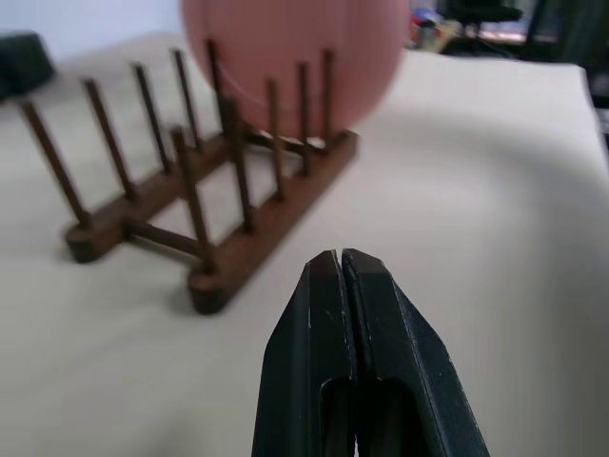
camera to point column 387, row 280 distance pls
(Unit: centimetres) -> 7.9 cm
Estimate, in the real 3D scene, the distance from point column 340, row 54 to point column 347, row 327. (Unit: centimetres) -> 23.2 cm
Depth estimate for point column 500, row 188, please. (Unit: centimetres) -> 28.7 cm
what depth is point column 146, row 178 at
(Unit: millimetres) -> 278 mm
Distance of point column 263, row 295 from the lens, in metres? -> 0.204 m
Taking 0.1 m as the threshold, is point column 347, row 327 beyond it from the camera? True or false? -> false
